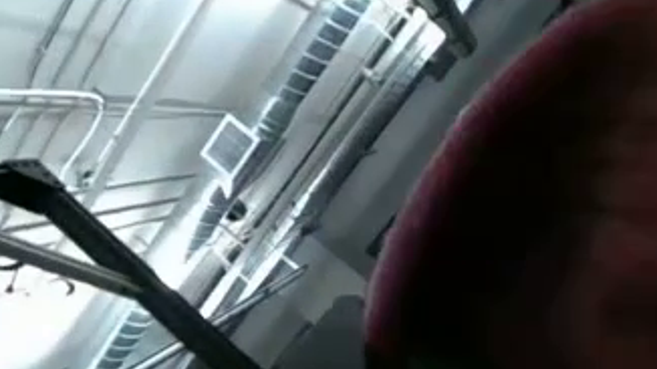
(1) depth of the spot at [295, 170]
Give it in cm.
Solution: about 525.9 cm
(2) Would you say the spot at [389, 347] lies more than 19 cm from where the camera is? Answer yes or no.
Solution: no
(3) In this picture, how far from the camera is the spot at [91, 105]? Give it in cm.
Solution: about 321.7 cm
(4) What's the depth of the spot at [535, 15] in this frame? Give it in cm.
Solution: about 499.1 cm
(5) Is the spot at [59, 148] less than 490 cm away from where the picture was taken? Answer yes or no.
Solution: yes
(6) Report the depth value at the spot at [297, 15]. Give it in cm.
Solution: about 441.7 cm
